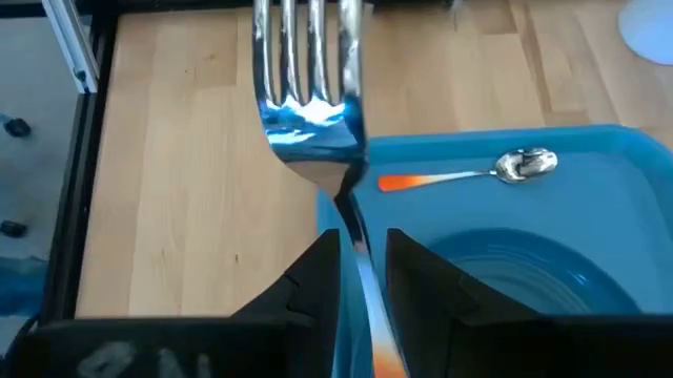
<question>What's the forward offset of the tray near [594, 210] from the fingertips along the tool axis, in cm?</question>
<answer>20.1 centimeters</answer>
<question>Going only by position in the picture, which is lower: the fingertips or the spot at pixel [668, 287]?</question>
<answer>The spot at pixel [668, 287]</answer>
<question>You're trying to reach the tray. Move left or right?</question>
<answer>Right</answer>
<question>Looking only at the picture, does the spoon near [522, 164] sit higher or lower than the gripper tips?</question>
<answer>Higher</answer>
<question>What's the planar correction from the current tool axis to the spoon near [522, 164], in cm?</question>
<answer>Right by 16.5 centimeters, then down by 3.5 centimeters</answer>
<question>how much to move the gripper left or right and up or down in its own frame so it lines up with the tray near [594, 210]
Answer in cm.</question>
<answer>Right by 23.7 centimeters, then down by 7.7 centimeters</answer>
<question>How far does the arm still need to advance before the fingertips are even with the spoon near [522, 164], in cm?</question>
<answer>21.4 centimeters</answer>
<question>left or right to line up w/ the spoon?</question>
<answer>Right</answer>
